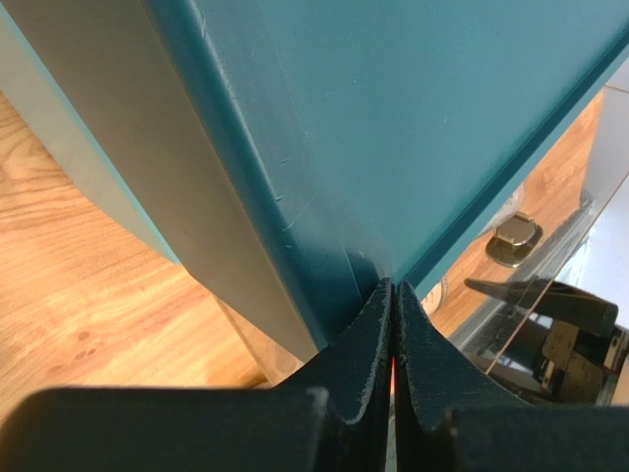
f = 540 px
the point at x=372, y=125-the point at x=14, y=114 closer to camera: point at x=372, y=125
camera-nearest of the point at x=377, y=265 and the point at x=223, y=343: point at x=377, y=265
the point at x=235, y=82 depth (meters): 0.086
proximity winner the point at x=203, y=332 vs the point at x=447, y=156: point at x=447, y=156
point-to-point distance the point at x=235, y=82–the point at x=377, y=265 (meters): 0.067
